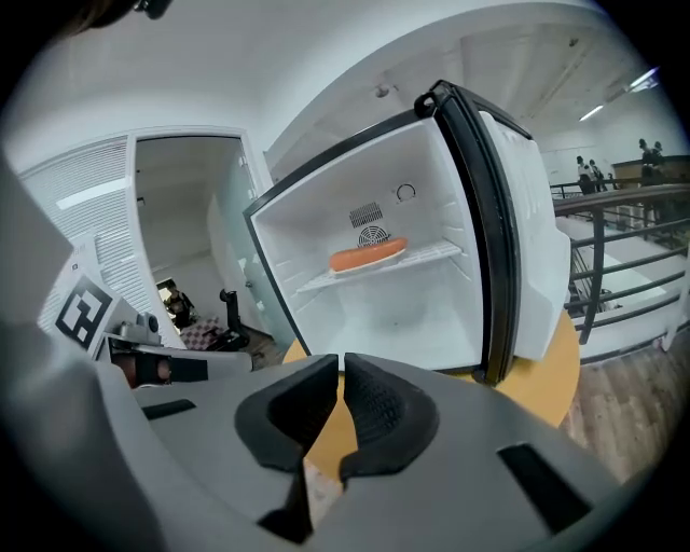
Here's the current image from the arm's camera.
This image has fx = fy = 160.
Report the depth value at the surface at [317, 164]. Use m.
Close to 0.232 metres.
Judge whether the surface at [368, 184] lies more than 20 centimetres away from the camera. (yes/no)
yes
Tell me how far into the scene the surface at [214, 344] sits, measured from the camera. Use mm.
Roughly 1751 millimetres.
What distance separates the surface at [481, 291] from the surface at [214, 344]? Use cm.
approx 267.0 centimetres
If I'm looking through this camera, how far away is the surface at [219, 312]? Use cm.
Looks like 243.4 centimetres.
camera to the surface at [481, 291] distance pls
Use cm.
Looks like 20.4 centimetres.
